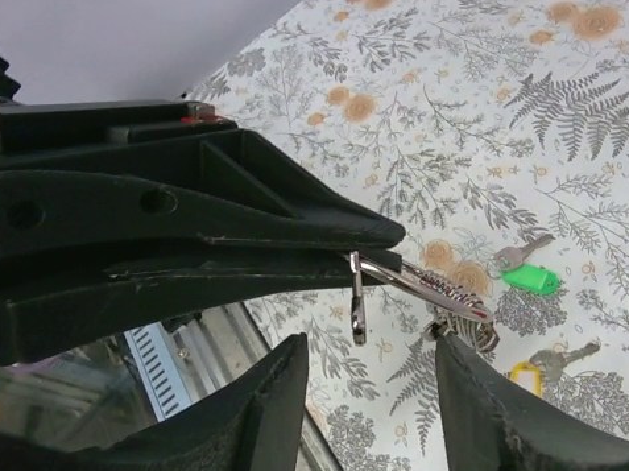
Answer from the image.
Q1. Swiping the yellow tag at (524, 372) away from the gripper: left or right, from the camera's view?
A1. Right.

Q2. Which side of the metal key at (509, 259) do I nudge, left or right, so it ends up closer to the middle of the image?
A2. Right.

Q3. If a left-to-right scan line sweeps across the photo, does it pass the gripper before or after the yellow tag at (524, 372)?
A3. Before.

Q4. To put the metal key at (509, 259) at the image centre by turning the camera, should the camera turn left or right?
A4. Right.

